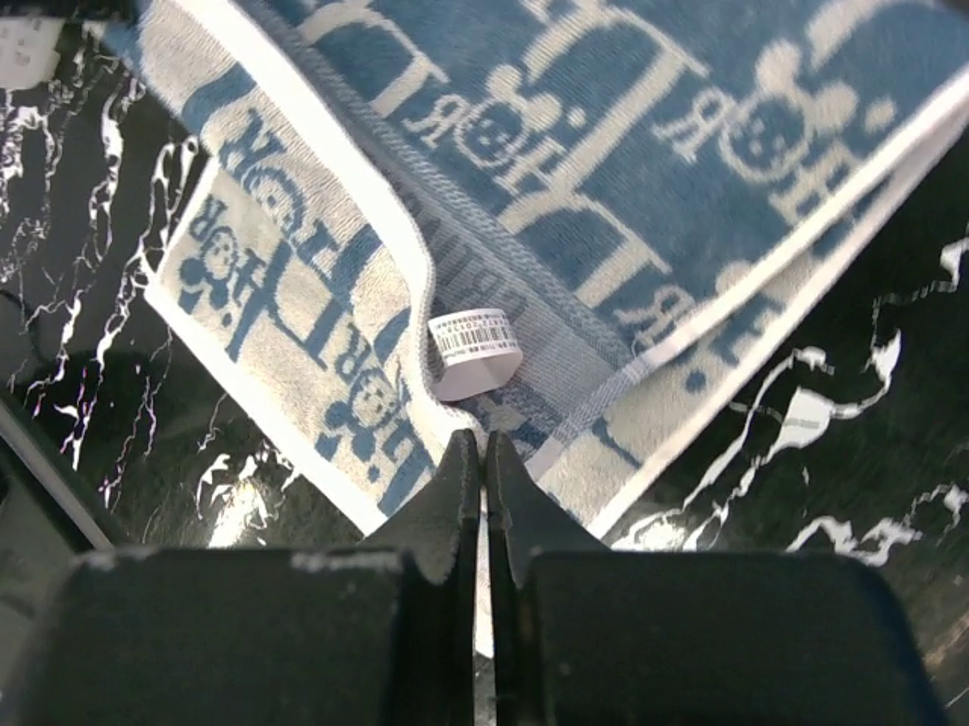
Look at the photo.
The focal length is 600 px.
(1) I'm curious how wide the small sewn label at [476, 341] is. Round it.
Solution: 1 in
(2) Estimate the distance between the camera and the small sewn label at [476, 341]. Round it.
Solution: 7 in
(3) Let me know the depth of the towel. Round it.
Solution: 8 in
